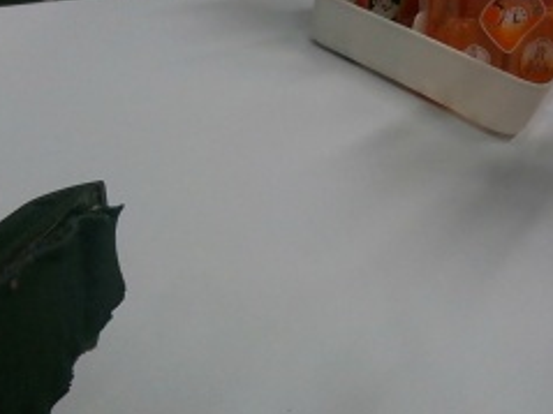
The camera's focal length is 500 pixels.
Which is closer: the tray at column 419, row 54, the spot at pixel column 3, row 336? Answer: spot at pixel column 3, row 336
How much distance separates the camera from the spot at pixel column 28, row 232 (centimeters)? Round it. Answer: 7
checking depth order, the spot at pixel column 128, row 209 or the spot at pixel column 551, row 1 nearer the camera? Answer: spot at pixel column 128, row 209
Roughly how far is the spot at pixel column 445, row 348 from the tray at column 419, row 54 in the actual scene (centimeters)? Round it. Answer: 26
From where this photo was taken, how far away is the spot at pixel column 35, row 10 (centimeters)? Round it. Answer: 40
